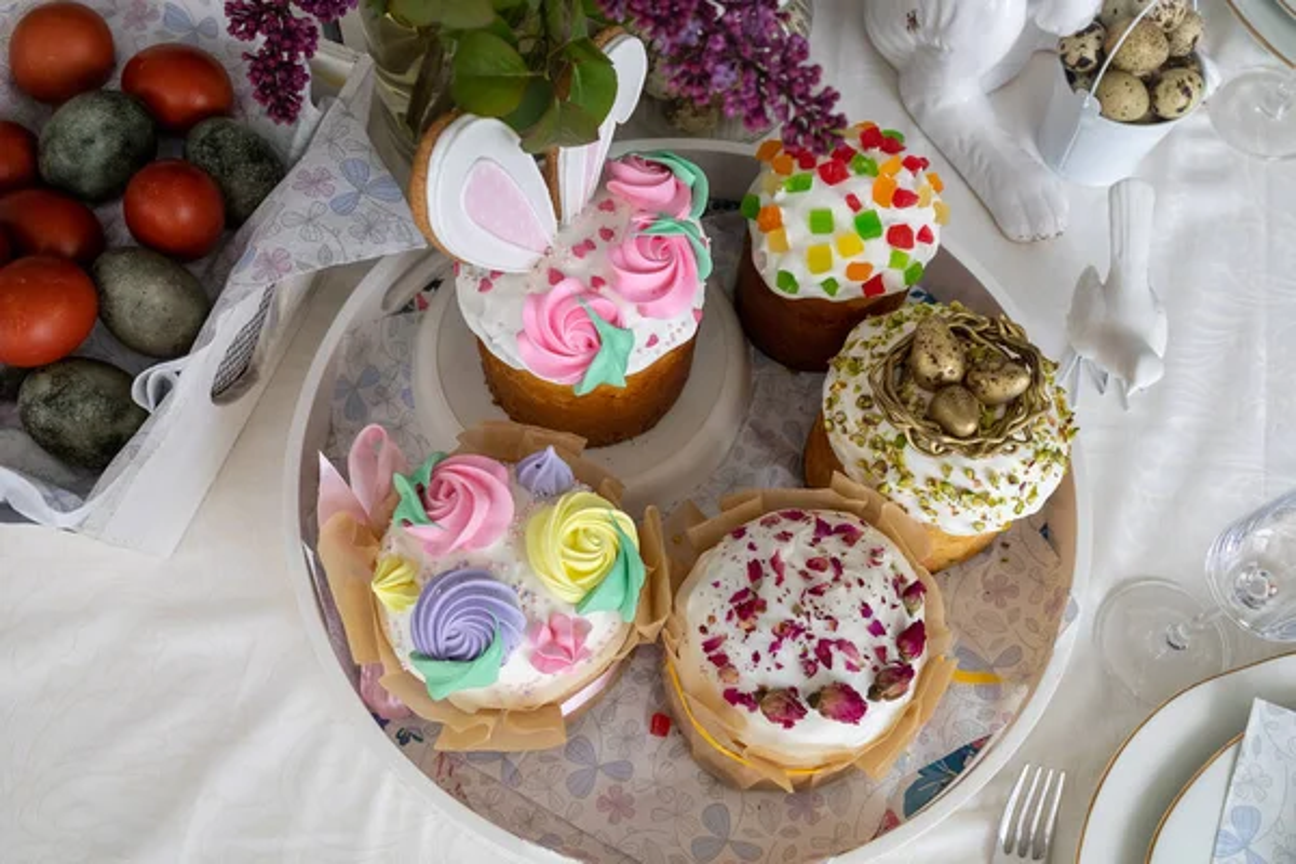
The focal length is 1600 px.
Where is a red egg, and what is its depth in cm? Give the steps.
Position in the image: (178, 85)
Edges: (124, 70), (232, 100)
Size in pixels = √((232 - 124)² + (100 - 70)²) = 112 px
Physical size ≈ 5.3 cm
Depth = focal length · physical size / size in pixels = 1600 · 5.3 / 112 = 75.7 cm
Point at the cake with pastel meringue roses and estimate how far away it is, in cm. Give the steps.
Position in the image: (502, 584)
Edges: (355, 454), (610, 683)
Size in pixels = √((610 - 355)² + (683 - 454)²) = 343 px
Physical size ≈ 14.0 cm
Depth = focal length · physical size / size in pixels = 1600 · 14.0 / 343 = 65.3 cm
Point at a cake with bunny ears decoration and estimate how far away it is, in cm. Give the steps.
Position in the image: (571, 264)
Edges: (497, 122), (636, 433)
Size in pixels = √((636 - 497)² + (433 - 122)²) = 341 px
Physical size ≈ 14.5 cm
Depth = focal length · physical size / size in pixels = 1600 · 14.5 / 341 = 68.0 cm
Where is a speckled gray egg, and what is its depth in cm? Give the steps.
Position in the image: (81, 411)
Edges: (18, 392), (137, 428)
Size in pixels = √((137 - 18)² + (428 - 392)²) = 124 px
Physical size ≈ 5.4 cm
Depth = focal length · physical size / size in pixels = 1600 · 5.4 / 124 = 69.7 cm
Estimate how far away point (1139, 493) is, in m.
0.792
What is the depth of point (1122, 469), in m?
0.798
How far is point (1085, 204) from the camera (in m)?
0.858
